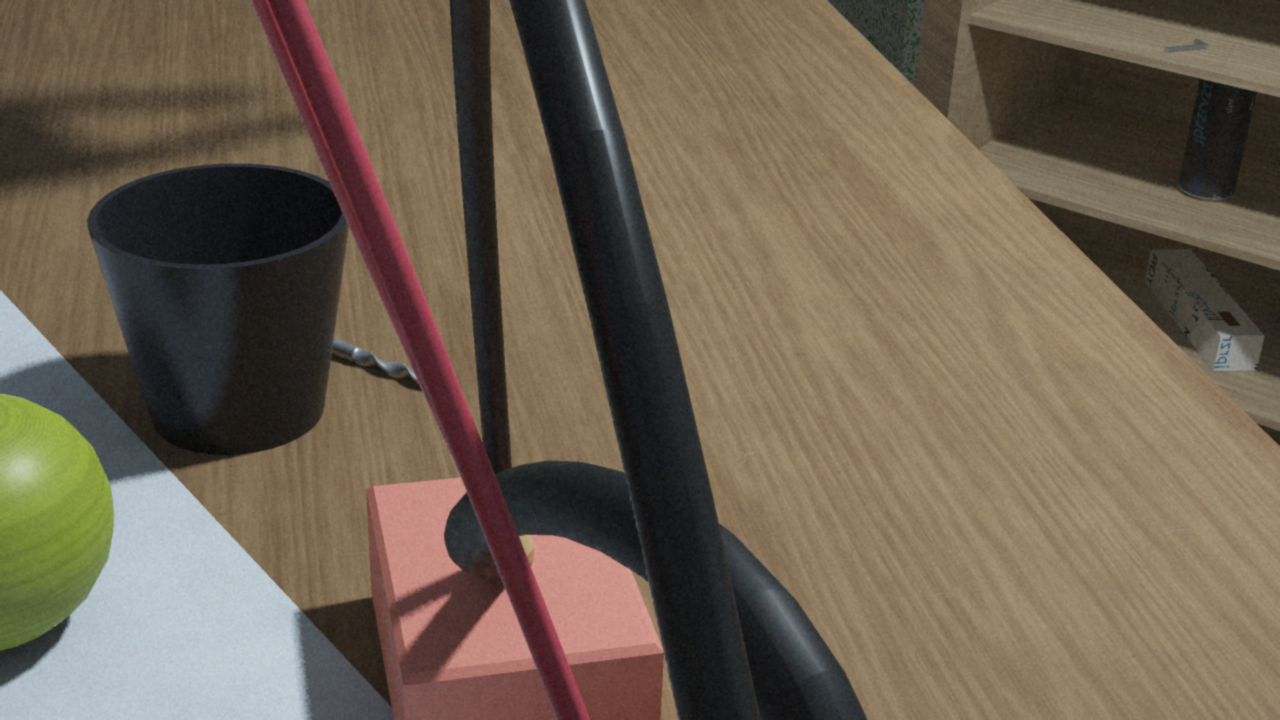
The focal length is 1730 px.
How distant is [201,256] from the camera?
627mm

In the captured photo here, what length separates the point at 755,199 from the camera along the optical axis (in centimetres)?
80.6

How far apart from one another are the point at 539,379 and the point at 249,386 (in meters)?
0.117

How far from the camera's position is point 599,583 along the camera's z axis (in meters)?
0.470

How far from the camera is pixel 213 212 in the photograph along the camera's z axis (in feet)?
2.049

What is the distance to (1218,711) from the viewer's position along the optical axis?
0.495m

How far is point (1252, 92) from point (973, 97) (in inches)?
10.18

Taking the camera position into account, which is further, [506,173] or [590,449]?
[506,173]

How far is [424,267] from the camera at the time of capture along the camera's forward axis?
731 mm

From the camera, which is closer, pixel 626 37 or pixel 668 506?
pixel 668 506

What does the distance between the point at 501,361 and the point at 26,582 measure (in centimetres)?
15.3

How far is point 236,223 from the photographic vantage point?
2.059 ft

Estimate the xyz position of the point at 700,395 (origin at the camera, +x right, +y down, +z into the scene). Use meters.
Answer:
(0.023, 0.013, 0.644)

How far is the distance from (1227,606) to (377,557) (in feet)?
0.865

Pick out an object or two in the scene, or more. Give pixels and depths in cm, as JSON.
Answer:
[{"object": "cup", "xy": [231, 321], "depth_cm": 56.2}]

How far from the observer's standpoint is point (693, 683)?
0.154 m

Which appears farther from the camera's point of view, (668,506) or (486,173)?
(486,173)

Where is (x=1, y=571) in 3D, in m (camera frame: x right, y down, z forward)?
(-0.171, 0.057, 0.464)
